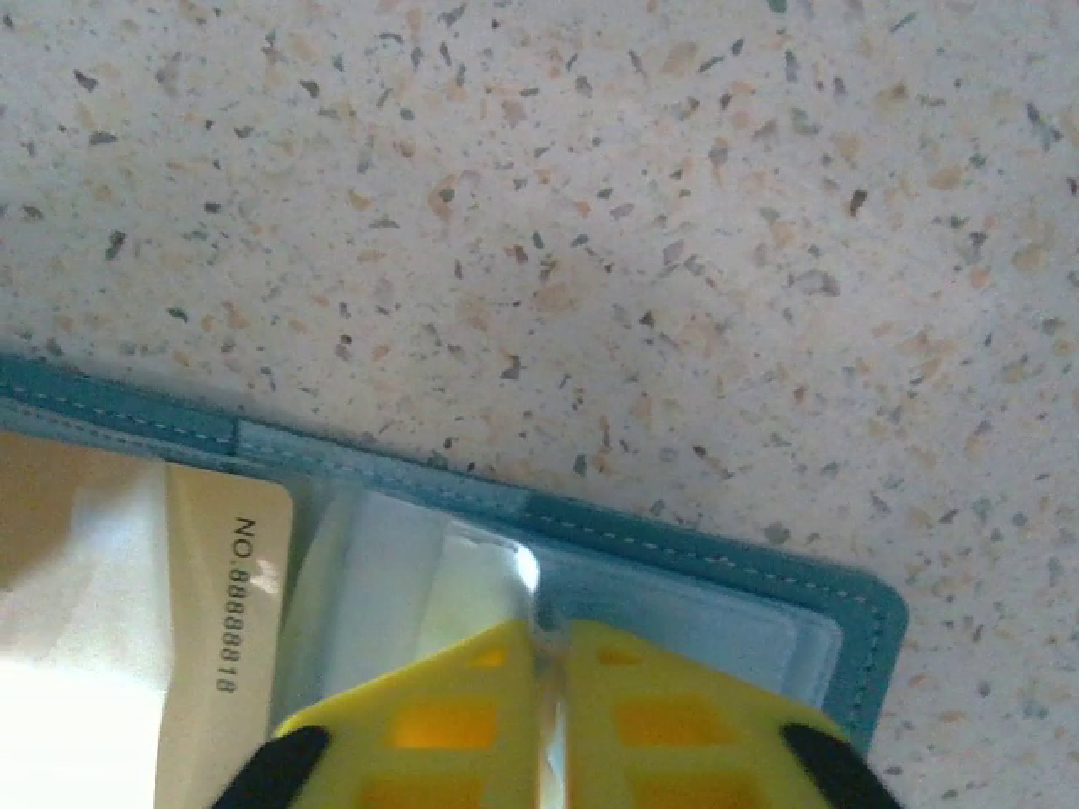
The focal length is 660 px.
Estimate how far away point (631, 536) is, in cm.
9.7
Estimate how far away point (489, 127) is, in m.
0.090
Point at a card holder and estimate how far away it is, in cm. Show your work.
Position in the image: (811, 631)
Endpoints: (143, 391), (891, 672)
Span in the image = sqrt((891 - 143)**2 + (672 - 391)**2) = 799 px
Physical span ~ 11.9 cm
Distance = focal length * physical span / span in the image = 660 * 11.9 / 799 = 9.8 cm
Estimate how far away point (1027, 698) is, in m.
0.101
